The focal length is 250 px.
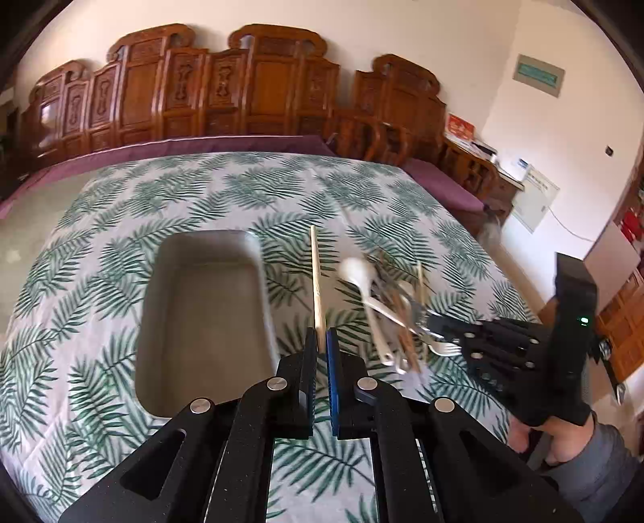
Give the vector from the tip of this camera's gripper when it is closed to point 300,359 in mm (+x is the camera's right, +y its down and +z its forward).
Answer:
(-8, 0, -34)

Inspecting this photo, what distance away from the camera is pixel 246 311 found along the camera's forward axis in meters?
0.262

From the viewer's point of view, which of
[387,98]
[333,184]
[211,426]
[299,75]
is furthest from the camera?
[387,98]

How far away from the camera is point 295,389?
81 mm

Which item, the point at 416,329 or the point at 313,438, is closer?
the point at 313,438

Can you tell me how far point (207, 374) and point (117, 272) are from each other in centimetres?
19.9

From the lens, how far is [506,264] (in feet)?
4.921

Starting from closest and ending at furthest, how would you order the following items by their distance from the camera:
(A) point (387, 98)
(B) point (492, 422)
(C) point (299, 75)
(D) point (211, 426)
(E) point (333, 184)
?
(D) point (211, 426), (B) point (492, 422), (E) point (333, 184), (C) point (299, 75), (A) point (387, 98)

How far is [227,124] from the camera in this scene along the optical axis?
100.1 cm

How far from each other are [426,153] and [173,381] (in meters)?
1.725

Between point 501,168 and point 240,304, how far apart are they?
6.589 ft

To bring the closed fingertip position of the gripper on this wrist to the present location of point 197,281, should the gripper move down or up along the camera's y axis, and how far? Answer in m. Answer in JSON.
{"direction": "up", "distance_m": 0.026}

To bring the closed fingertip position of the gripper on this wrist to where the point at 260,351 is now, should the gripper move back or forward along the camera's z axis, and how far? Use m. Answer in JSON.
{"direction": "forward", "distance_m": 0.104}

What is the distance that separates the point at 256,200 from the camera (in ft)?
1.406

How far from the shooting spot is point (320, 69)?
963mm

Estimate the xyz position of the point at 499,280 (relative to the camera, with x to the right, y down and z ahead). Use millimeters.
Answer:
(383, 14, 435)

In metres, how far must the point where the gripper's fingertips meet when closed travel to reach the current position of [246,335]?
0.140

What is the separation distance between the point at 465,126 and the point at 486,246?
90.8 cm

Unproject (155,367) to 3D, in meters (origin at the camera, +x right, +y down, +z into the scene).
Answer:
(-0.151, 0.085, 0.177)

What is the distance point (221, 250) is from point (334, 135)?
1.049 m

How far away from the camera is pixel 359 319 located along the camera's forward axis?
293 millimetres

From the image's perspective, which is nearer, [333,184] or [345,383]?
[345,383]

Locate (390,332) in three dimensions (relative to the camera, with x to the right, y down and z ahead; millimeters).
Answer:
(83, 71, 288)

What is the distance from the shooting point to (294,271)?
32.5 centimetres

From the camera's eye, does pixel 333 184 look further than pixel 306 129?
No

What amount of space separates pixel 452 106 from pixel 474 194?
0.722 metres

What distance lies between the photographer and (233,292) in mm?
275
